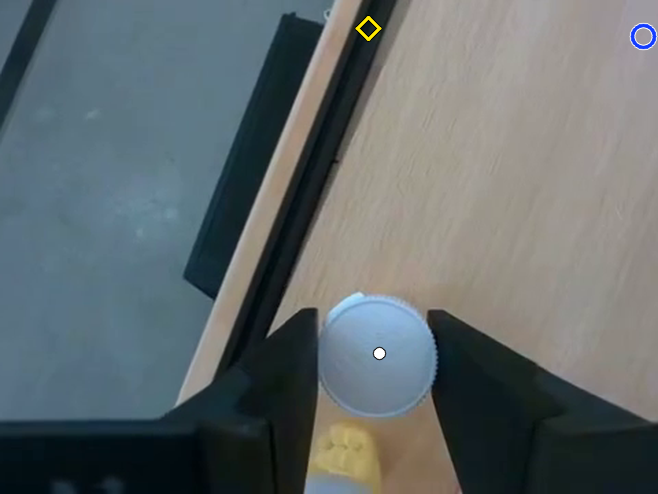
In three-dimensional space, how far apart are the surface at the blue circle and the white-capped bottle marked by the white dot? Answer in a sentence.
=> Measured in 3D, the distance from the surface at the blue circle to the white-capped bottle marked by the white dot is 0.156 metres.
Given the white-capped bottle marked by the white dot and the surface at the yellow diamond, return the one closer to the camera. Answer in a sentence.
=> Measured from the camera, the closer of the white-capped bottle marked by the white dot and the surface at the yellow diamond is the white-capped bottle marked by the white dot.
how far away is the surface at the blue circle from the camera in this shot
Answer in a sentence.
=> Looking through the camera, the surface at the blue circle is about 0.159 metres away.
